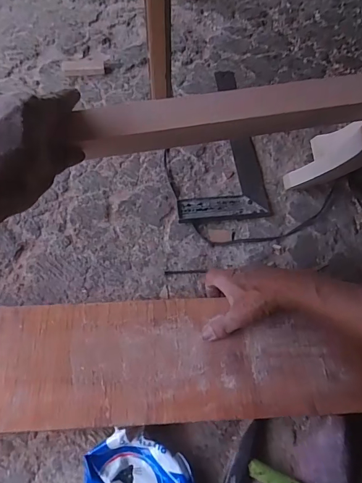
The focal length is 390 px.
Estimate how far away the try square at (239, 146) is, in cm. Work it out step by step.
Edge pixels: (216, 72), (237, 219)
Physical span ≈ 27.8 cm
Apparent span = √((237 − 216)² + (219 − 72)²) = 148 px
Depth = focal length × physical span ÷ apparent span = 390 × 27.8 ÷ 148 = 73.3 cm
